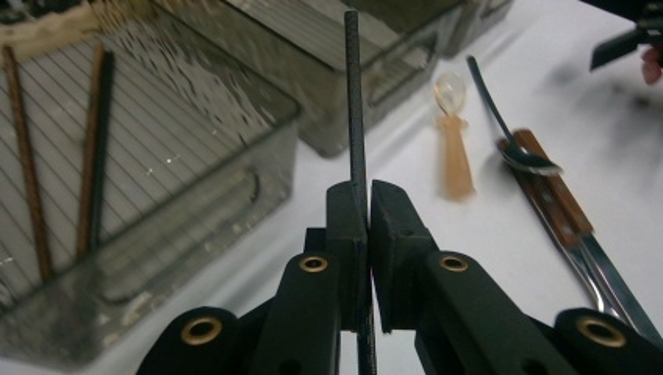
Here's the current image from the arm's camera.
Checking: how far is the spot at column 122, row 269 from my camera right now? 13.5 centimetres
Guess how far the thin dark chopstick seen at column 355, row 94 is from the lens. 12.8 centimetres
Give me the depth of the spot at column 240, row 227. 19.8 centimetres
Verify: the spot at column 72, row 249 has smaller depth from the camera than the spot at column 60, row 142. Yes
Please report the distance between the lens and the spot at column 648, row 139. 31.4 centimetres
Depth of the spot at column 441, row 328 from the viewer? 6.4 centimetres
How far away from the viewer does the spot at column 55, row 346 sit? 13.4 centimetres
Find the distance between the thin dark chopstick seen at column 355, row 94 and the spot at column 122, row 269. 11.5 centimetres
